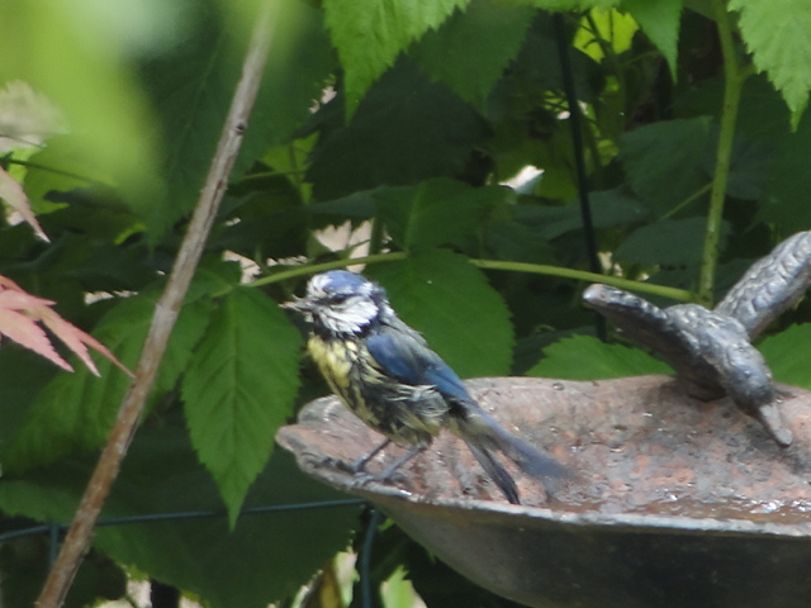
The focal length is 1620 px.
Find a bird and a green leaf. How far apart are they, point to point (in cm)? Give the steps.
Bird: at (402, 381), depth ≈ 58.7 cm
Green leaf: at (240, 389), depth ≈ 62.8 cm
Gap across the image ≈ 6.3 cm
Depth gap = 62.8 − 58.7 = 4.1 cm
Straight-line distance = √(gap across the image² + depth gap²) = √(6.3² + 4.1²) = 7.5 cm
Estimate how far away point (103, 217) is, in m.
0.785
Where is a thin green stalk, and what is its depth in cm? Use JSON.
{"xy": [489, 266], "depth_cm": 69.2}
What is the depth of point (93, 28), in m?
0.343
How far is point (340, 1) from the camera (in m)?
0.570
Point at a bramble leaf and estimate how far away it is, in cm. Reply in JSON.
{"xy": [451, 309], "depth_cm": 67.2}
